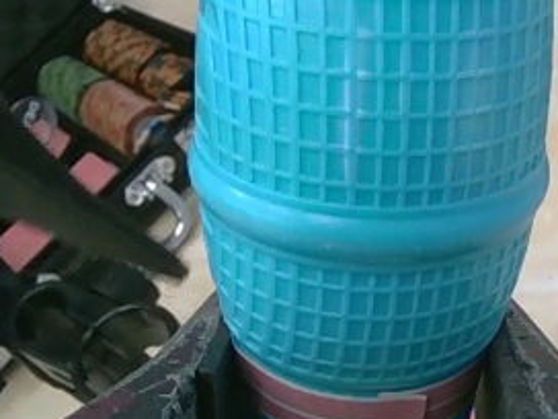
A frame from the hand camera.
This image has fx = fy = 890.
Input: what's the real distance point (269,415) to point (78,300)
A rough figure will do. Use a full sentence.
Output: The distance from point (269,415) to point (78,300) is 0.14 m.
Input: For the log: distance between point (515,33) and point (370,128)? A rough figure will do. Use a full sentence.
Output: A string stretched from point (515,33) to point (370,128) would measure 0.02 m.
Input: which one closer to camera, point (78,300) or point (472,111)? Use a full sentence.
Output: Looking at point (78,300) and point (472,111), what sits nearer the lens is point (472,111).
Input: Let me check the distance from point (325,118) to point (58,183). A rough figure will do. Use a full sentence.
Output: A straight line from point (325,118) to point (58,183) would be 0.19 m long.
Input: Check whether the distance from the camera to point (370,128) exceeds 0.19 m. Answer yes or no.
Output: no
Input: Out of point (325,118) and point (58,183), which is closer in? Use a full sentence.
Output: Measured from the camera, the closer of point (325,118) and point (58,183) is point (325,118).
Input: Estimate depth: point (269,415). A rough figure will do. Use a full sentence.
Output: The depth at point (269,415) is 0.12 m.
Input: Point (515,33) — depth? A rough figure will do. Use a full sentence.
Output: The depth at point (515,33) is 0.09 m.
